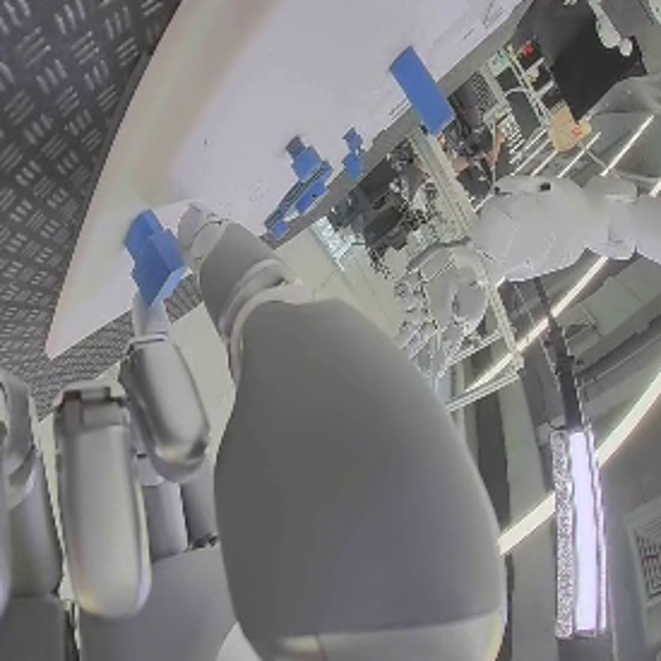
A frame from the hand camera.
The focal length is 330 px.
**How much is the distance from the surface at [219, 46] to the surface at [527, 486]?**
3.06 m

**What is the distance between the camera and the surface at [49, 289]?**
0.10 m

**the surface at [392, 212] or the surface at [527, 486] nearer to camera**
the surface at [392, 212]

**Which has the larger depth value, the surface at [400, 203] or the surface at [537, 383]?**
the surface at [537, 383]

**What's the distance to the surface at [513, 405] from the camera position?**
3.06 m

